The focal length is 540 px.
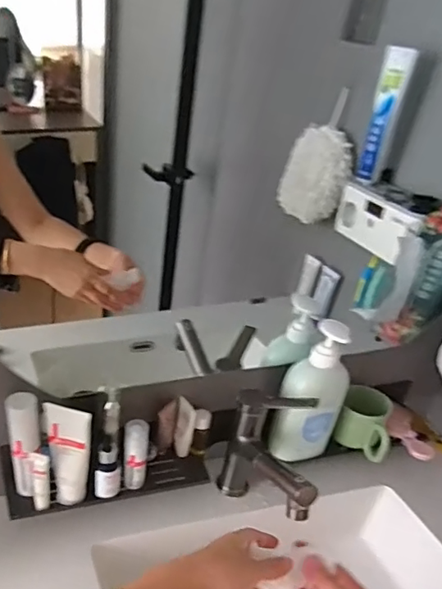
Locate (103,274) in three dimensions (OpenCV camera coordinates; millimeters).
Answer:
(-214, -25, 977)

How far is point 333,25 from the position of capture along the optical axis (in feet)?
5.03

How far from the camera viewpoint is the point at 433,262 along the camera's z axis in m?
0.96

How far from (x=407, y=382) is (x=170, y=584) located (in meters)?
0.73

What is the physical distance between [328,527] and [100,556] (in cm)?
45.6

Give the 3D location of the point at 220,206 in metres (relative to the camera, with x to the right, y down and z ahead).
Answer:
(-0.024, -0.241, 1.845)

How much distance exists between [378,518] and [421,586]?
12.0 centimetres

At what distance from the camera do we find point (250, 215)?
1.80 meters

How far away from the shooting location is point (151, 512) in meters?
0.81

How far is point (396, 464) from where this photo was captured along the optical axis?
1002 millimetres

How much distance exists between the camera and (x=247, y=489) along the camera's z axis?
83.9 cm

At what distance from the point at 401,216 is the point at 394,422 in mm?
348

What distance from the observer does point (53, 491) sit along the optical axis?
682 mm

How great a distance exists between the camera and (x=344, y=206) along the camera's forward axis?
120.0 cm

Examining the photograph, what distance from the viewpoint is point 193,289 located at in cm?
195.3

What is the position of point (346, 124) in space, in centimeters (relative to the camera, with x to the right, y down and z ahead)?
(22.8, -30.5, 128.4)
